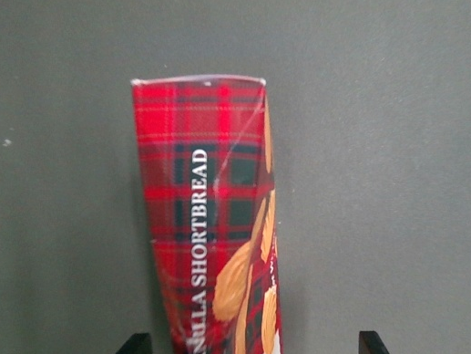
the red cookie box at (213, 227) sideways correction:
Left: 0.3 in.
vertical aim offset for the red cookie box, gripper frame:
Up: 2.3 in.
